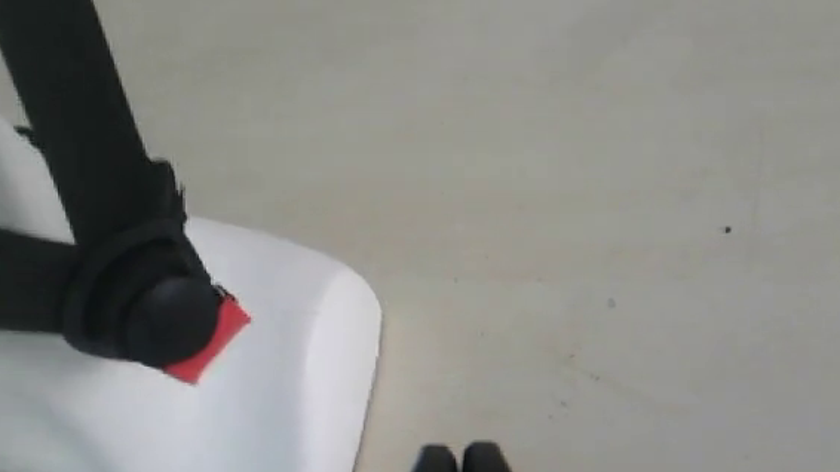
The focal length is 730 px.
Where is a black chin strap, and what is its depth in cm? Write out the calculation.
Position in the image: (129, 294)
Endpoints: (106, 40), (106, 356)
Apparent size = 356 - 40 = 316 px
Actual size ≈ 6.8 cm
Distance = focal length * actual size / apparent size = 730 * 6.8 / 316 = 15.7 cm
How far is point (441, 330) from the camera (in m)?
0.35
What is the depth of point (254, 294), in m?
0.30
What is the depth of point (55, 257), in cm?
15.4
